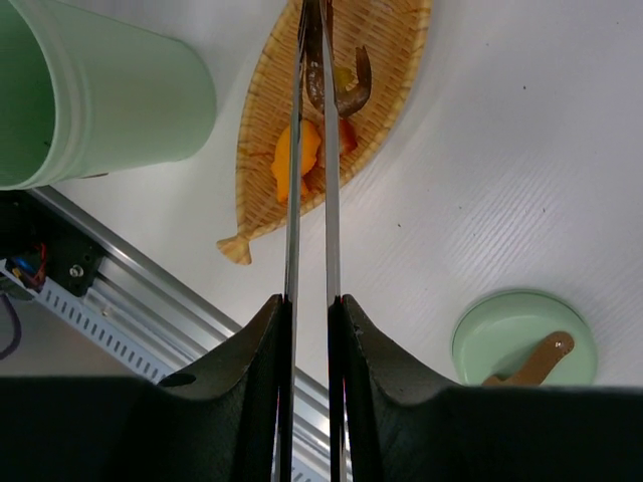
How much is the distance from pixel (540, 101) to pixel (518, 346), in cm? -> Estimated: 18.2 cm.
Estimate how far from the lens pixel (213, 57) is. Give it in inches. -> Its depth is about 12.6 in.
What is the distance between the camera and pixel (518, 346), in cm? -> About 30.4 cm from the camera.
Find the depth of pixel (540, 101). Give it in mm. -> Somewhere near 272 mm.
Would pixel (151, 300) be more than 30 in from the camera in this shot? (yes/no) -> No.
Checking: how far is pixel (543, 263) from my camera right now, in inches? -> 12.0 in, roughly.
